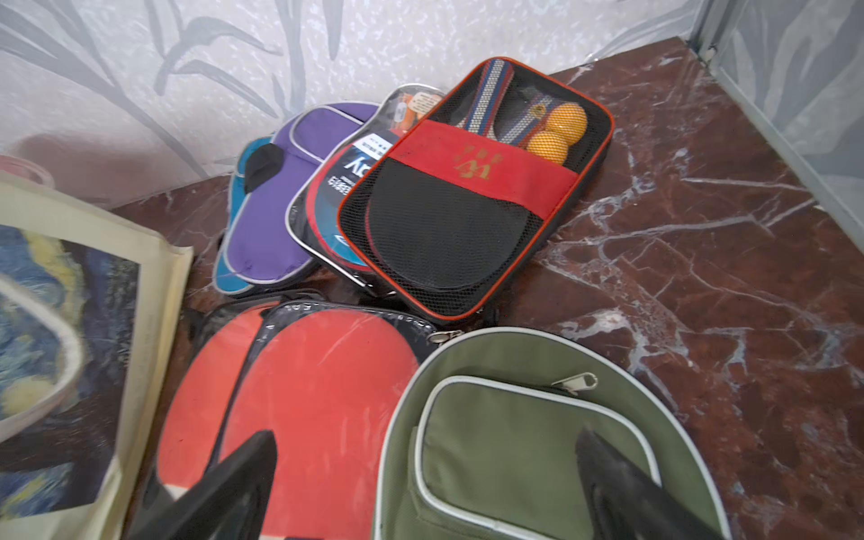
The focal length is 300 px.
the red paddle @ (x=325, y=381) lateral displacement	8.1 centimeters to the left.
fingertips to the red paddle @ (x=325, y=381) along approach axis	12.0 centimeters.
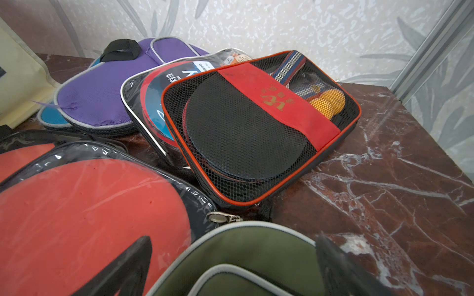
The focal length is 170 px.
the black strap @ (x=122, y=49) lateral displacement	18.7 centimeters to the left.
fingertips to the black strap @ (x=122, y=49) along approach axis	25.5 centimeters.
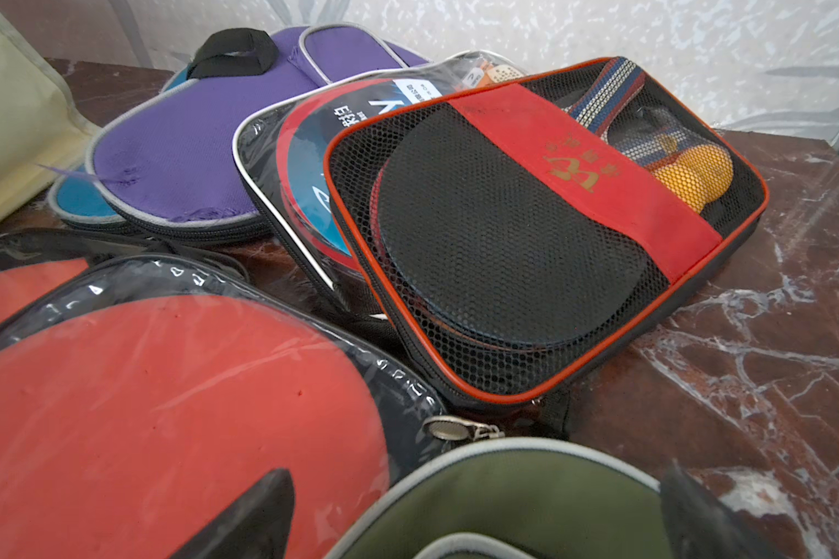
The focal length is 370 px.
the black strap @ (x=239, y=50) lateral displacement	18.0 centimeters to the left.
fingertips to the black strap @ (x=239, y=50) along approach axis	25.8 centimeters.
